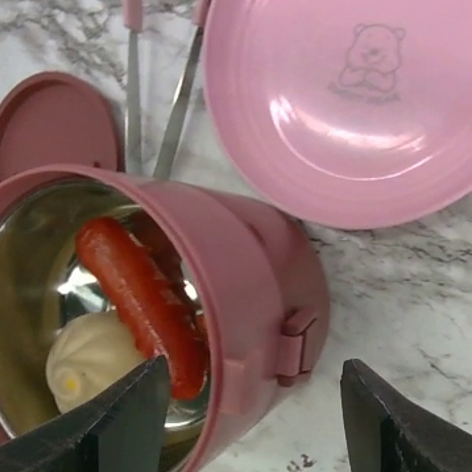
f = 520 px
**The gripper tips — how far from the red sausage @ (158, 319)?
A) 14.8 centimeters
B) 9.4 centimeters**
B) 9.4 centimeters

